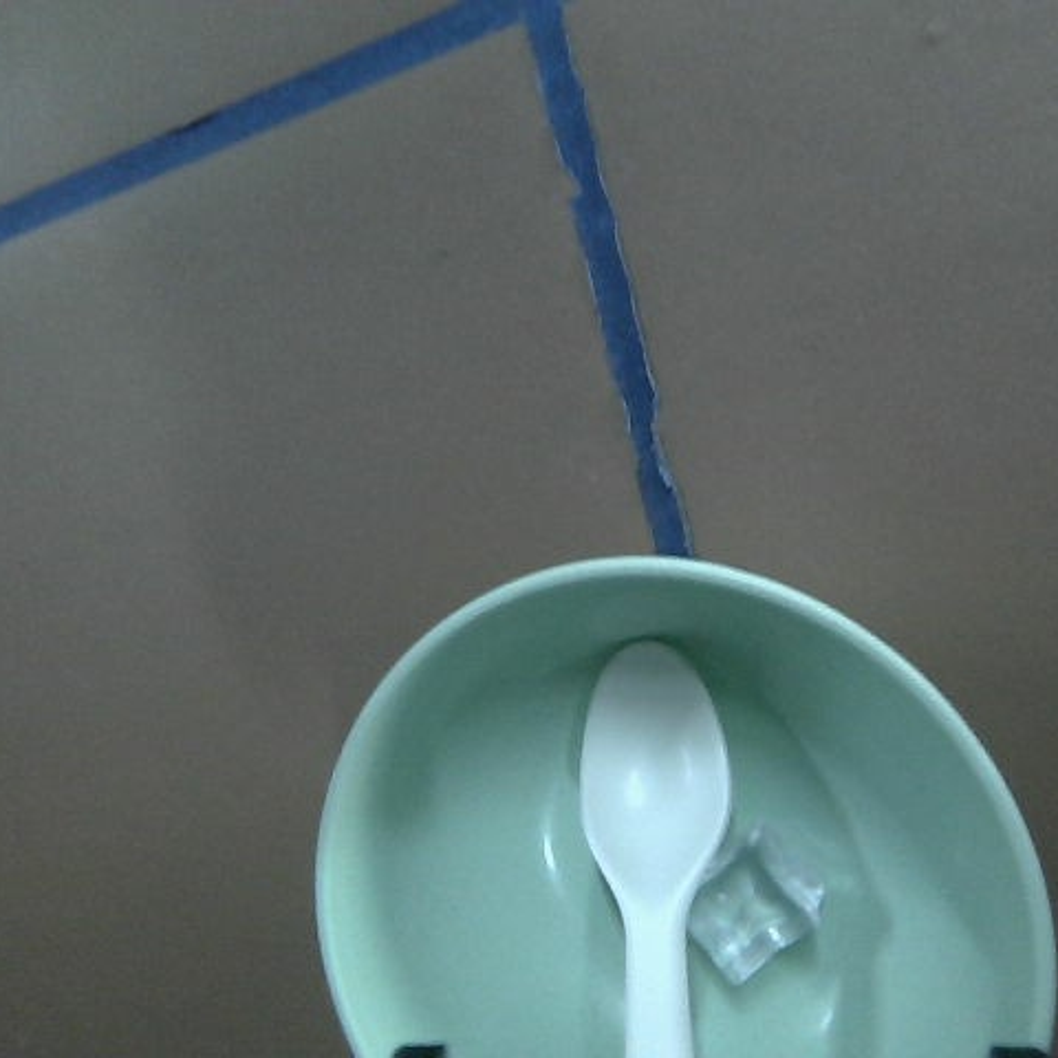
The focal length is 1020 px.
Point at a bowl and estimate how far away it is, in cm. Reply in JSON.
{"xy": [463, 909], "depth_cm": 22.7}
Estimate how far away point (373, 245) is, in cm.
25.4
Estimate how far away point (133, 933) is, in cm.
29.2
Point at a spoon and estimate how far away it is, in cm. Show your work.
Position in the image: (655, 776)
Endpoints: (591, 849), (715, 849)
Size in the image = 715 - 591 = 124 px
True size ~ 2.7 cm
Distance = focal length * true size / size in the image = 1020 * 2.7 / 124 = 22.2 cm
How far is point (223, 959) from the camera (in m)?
0.28
